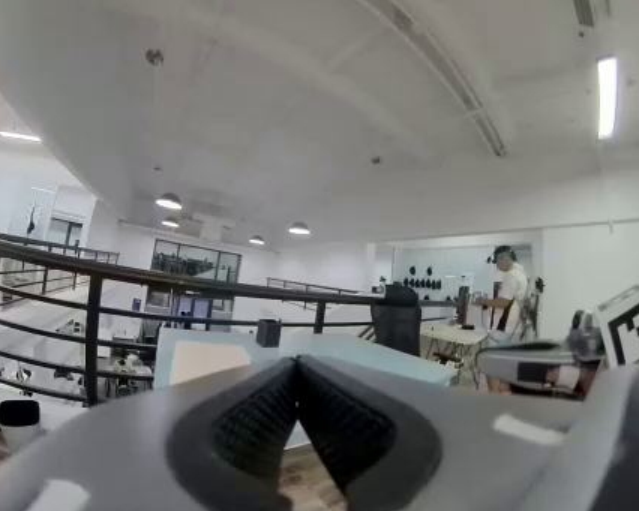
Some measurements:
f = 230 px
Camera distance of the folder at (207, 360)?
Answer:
About 57.1 centimetres.
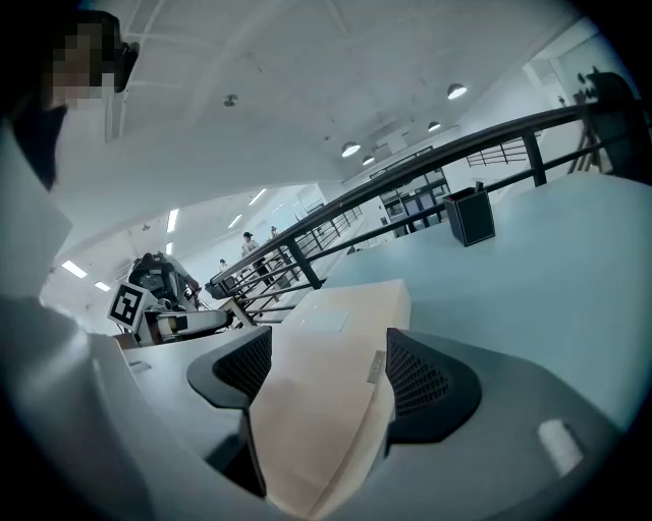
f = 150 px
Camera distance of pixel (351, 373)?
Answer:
About 13.6 centimetres.
